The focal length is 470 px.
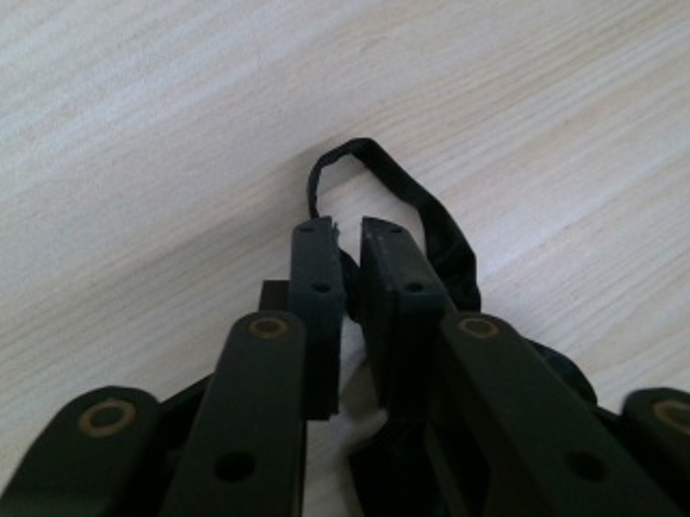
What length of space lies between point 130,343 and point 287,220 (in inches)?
1.98

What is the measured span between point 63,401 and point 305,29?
113 millimetres

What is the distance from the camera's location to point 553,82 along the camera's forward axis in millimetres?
141

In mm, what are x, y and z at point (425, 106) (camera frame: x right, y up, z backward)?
(22, 42, -132)

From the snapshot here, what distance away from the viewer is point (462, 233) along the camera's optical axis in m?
0.126

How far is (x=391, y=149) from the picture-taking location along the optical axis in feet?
0.424

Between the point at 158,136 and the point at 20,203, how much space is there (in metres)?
0.037

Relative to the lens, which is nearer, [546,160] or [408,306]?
[408,306]

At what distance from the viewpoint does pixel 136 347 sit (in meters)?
0.113

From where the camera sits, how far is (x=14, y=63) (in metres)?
0.107

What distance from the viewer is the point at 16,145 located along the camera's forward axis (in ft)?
0.352

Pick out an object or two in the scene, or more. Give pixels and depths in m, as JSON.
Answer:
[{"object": "black strap", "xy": [440, 229], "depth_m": 0.124}]

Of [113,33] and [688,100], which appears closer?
[113,33]

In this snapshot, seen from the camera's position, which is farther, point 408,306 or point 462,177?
point 462,177

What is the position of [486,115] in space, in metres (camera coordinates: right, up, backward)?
(0.040, 0.041, -0.136)

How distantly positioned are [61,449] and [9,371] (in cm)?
7.3

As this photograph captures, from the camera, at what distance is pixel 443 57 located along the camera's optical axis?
0.436ft

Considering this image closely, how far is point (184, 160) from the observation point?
11.6cm
